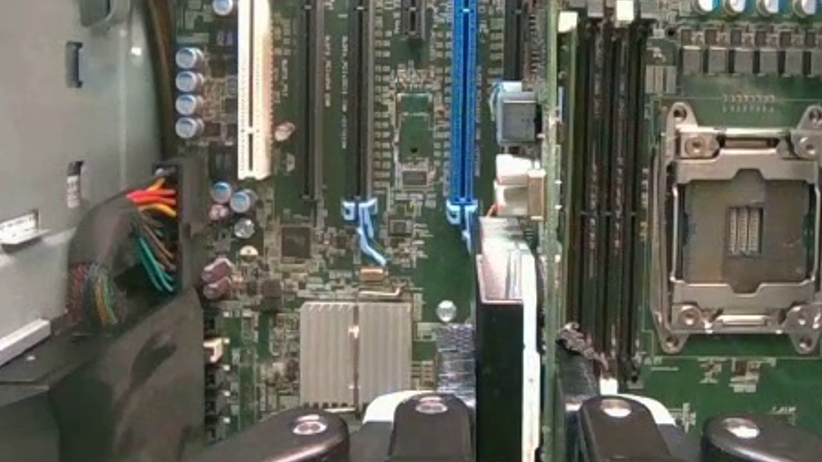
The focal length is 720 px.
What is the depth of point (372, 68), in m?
0.290
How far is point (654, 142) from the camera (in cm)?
29.2
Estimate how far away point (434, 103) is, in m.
0.292
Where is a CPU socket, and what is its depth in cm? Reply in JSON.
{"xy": [744, 198], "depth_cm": 29.3}
